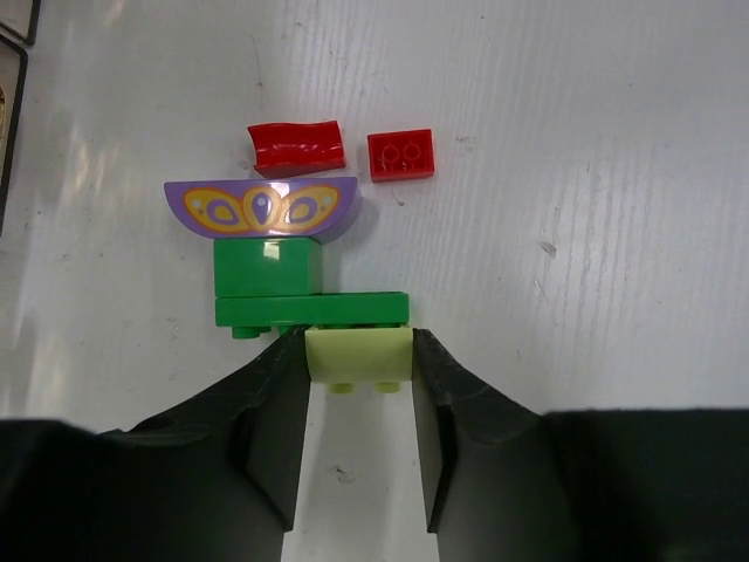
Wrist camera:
Q: For a two-finger grasp, how wide is the red lego at [402, 155]?
A: Roughly 2.3 cm.
Q: what depth is the green brick at [251, 266] at
A: Approximately 14.8 cm.
Q: For this photo, is the pale yellow-green lego at [344, 357] or the red lego at [402, 155] closer to the camera?
A: The pale yellow-green lego is the nearer one.
